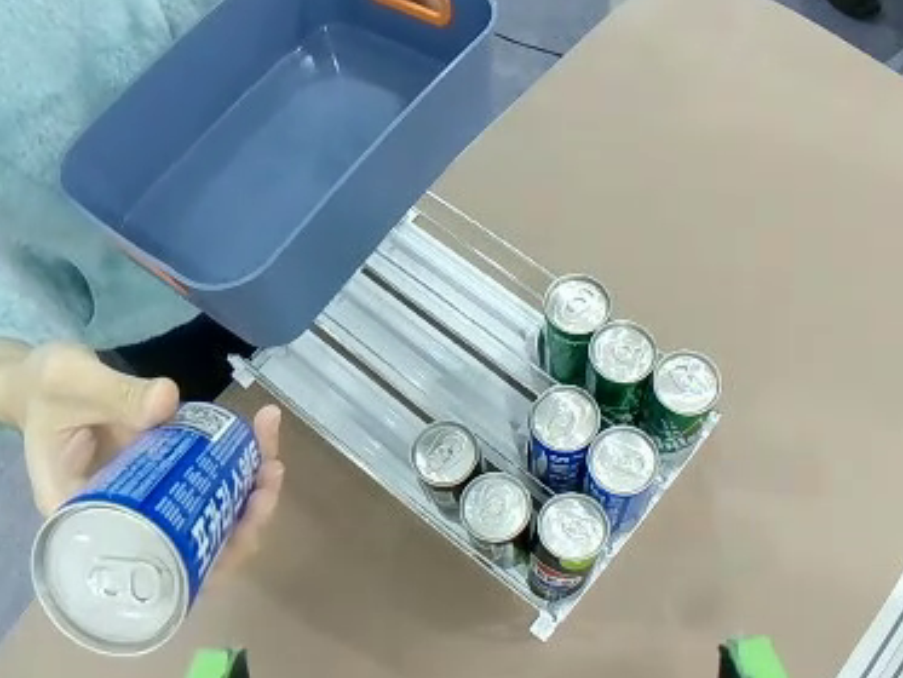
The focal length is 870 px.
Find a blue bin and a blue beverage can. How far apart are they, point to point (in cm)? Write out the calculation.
Blue bin: at (277, 141), depth ≈ 63.0 cm
Blue beverage can: at (562, 424), depth ≈ 62.3 cm
Difference in the image plane ≈ 30.2 cm
Depth difference = 63.0 - 62.3 = 0.7 cm
Distance = √(difference in the image plane² + depth difference²) = √(30.2² + 0.7²) = 30.2 cm
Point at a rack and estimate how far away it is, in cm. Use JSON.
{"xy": [427, 340], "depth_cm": 80.6}
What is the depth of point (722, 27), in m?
0.947
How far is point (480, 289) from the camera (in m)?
0.822
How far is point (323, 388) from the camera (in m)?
0.792
